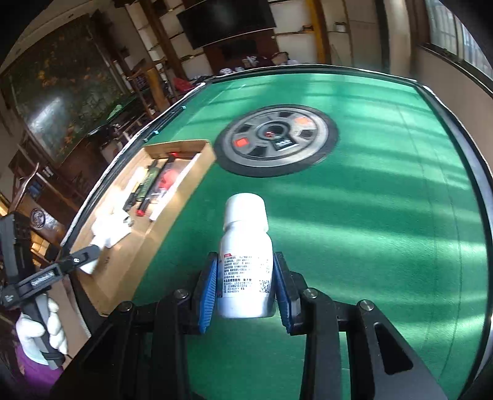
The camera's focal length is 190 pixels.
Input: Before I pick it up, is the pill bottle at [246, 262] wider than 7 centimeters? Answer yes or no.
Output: no
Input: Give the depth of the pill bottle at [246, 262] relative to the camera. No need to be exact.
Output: about 10 centimeters
